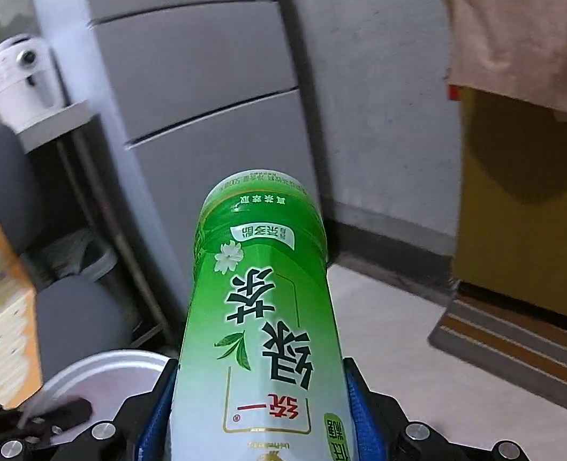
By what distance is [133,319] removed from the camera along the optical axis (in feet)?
2.793

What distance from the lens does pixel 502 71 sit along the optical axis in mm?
399

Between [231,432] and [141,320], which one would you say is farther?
[141,320]

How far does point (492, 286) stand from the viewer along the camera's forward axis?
29.28 inches

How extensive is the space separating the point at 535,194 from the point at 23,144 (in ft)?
3.545

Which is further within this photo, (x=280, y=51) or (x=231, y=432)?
(x=280, y=51)

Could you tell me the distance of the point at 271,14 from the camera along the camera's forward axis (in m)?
0.738

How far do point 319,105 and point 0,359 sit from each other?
98.9 centimetres

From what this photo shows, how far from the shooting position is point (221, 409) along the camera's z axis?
0.245ft

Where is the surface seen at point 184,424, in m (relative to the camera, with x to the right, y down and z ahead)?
(-0.026, 0.051, 0.074)

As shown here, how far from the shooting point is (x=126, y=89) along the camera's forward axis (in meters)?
0.541

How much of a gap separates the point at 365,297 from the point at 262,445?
95.7 centimetres

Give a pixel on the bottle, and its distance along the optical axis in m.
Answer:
(261,347), 0.089 m

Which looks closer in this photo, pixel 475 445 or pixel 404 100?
pixel 475 445

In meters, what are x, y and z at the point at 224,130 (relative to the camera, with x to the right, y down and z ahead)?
(-0.129, -0.231, 0.722)

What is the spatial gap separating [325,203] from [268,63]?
0.526 m

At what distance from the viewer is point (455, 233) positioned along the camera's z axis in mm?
839

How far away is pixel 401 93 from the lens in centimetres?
76.2
